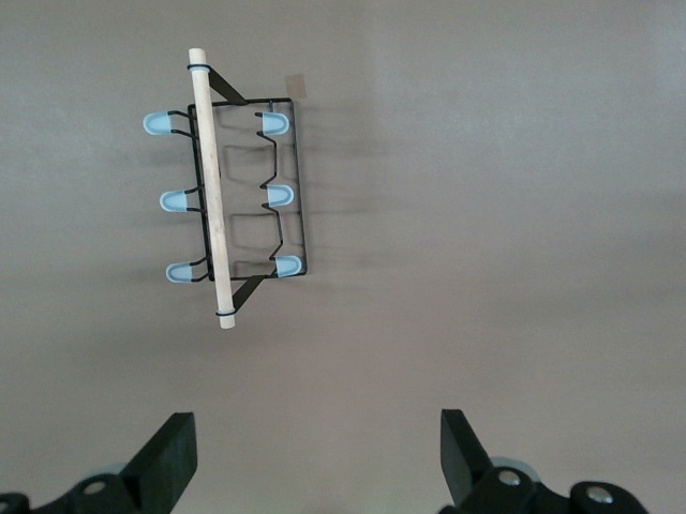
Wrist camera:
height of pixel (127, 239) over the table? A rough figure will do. Its height is 0.00 m.
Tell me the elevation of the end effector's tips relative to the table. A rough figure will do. The tips are 0.40 m up.
